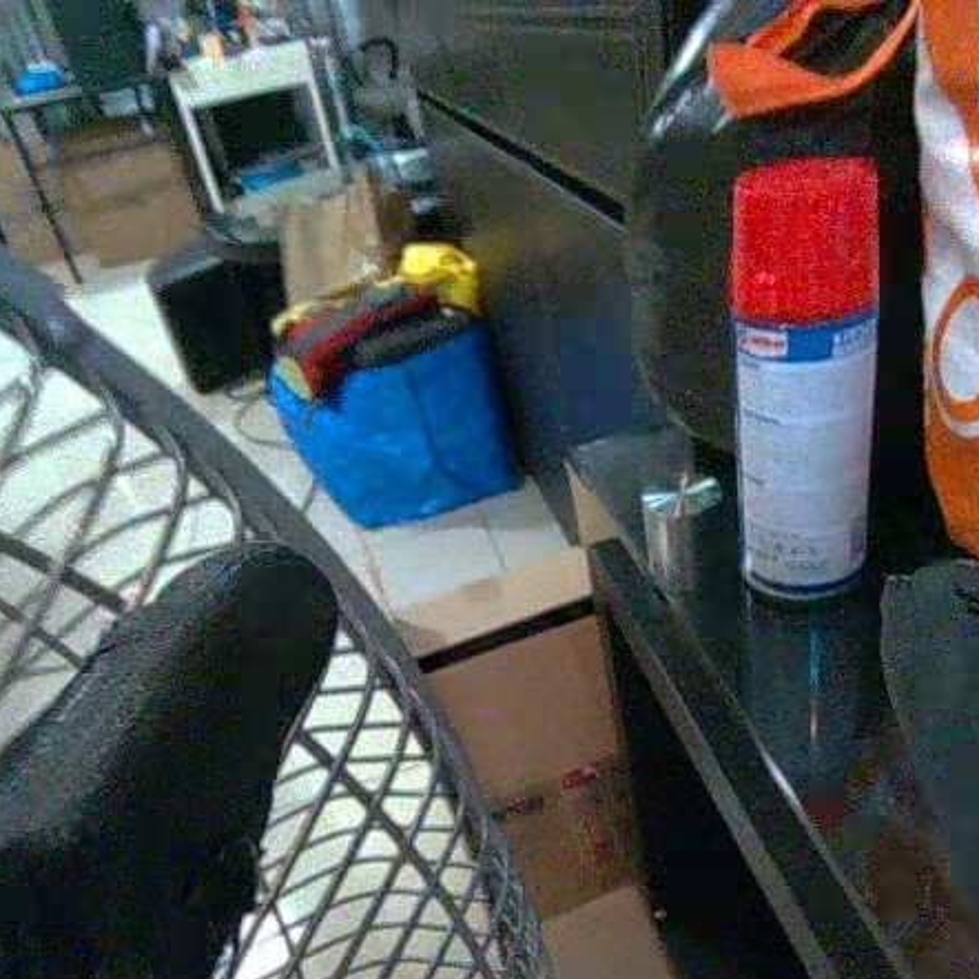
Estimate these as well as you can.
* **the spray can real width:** 5.7 cm
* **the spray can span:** 19.0 cm
